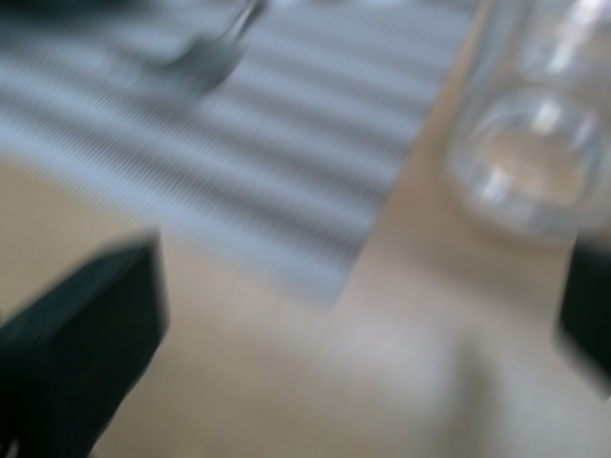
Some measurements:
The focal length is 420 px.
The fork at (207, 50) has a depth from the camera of 182 millimeters.
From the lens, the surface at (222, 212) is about 143 millimeters away.
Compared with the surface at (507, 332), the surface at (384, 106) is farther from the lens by 45 millimeters.
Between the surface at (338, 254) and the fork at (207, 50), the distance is 112 millimeters.
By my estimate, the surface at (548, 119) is 155 millimeters from the camera.
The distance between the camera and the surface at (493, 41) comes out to 181 millimeters.
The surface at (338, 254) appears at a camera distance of 134 millimeters.
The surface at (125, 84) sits 173 millimeters from the camera.
